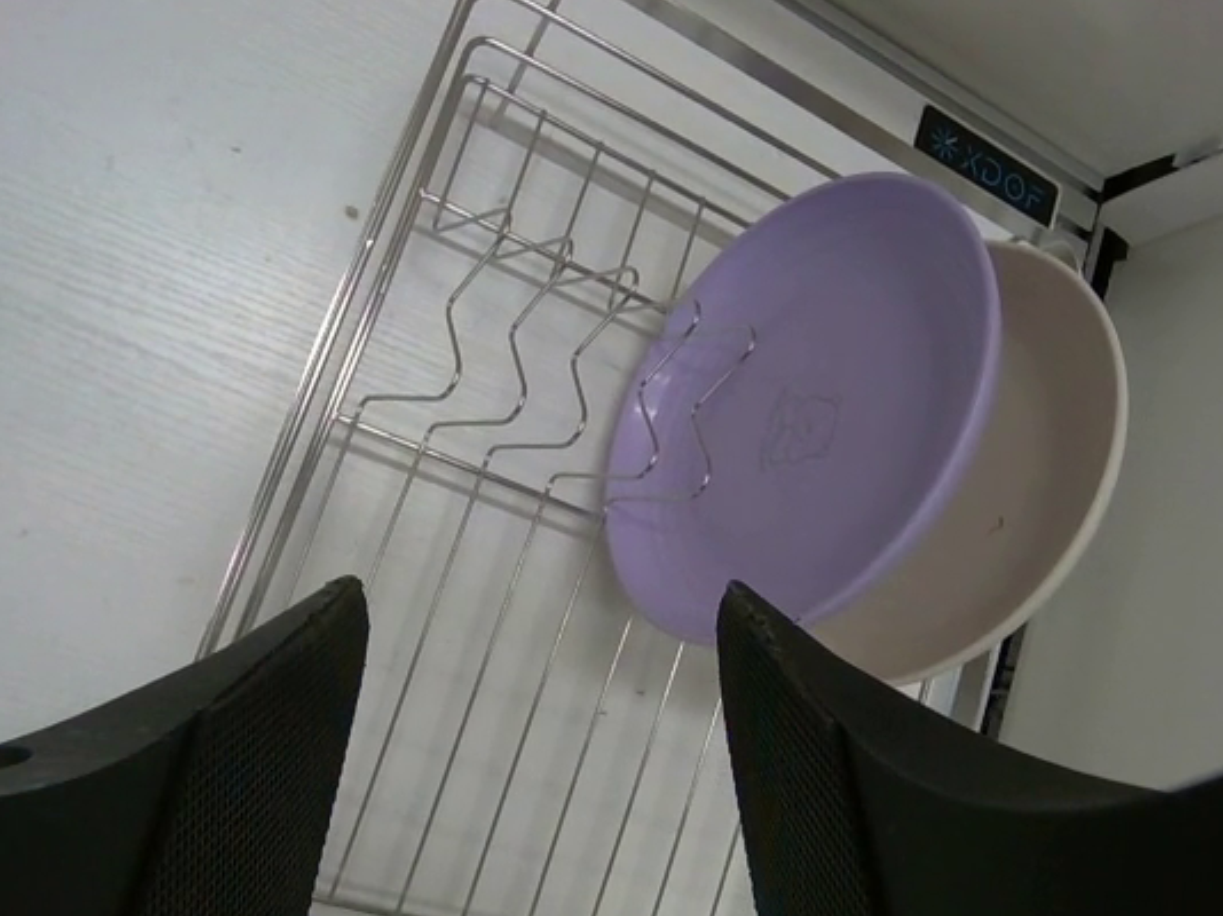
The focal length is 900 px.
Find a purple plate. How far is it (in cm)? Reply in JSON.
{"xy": [814, 390], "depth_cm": 35.8}
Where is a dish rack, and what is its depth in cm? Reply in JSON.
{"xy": [534, 859], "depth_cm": 42.8}
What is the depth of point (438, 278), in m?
0.423
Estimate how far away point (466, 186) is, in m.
0.427
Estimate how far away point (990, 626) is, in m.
0.303
